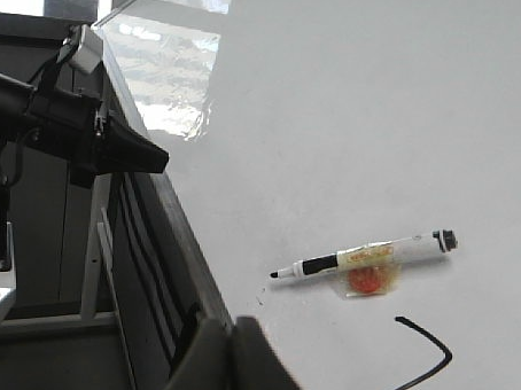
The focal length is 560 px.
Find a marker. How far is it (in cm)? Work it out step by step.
Position in the image: (420, 247)
Opposite edges: (271, 275), (456, 240)
Size in the image = √((456 - 271)² + (275 - 240)²) = 188 px
Real size ≈ 13.8 cm
Depth = focal length · real size / size in the image = 560 · 13.8 / 188 = 41.1 cm
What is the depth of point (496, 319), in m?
0.351
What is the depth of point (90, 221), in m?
1.245
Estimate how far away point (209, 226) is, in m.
0.527
